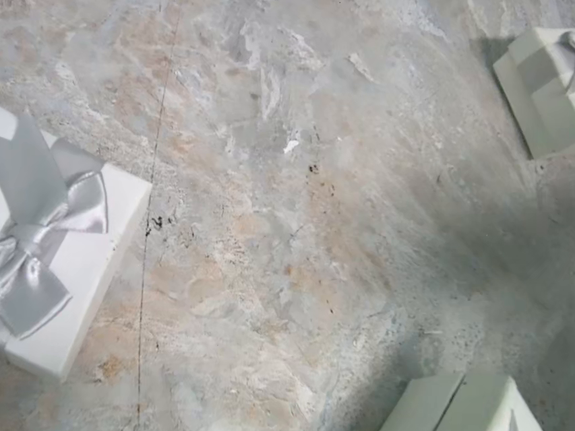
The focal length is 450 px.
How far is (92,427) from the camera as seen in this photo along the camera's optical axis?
159mm

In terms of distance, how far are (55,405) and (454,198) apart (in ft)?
0.763

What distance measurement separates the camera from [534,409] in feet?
0.819

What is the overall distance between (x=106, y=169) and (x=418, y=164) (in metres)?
0.185

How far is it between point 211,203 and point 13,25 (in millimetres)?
126

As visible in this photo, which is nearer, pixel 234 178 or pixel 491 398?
pixel 491 398

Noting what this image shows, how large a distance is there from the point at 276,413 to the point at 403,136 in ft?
0.555

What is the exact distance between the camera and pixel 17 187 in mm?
143

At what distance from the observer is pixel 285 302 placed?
0.213 meters

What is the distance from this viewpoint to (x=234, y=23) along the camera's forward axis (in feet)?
0.865

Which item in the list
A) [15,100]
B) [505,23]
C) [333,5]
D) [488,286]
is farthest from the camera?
[505,23]

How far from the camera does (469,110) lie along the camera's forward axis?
1.041ft

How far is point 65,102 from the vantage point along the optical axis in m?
0.203

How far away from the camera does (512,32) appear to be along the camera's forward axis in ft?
1.219

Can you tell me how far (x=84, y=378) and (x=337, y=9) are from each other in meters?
0.253

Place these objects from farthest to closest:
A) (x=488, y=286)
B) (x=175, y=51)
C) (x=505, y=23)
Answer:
1. (x=505, y=23)
2. (x=488, y=286)
3. (x=175, y=51)

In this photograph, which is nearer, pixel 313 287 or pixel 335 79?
pixel 313 287

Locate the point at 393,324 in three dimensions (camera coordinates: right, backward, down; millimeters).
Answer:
(50, -233, 51)

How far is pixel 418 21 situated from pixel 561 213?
0.484 ft

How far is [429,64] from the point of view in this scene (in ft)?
1.045

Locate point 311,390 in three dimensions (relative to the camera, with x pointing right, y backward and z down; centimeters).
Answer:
(0.9, -20.2, 7.3)

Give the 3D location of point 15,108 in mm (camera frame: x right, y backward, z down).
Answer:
(-124, -191, -45)

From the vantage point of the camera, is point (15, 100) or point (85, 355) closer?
point (85, 355)
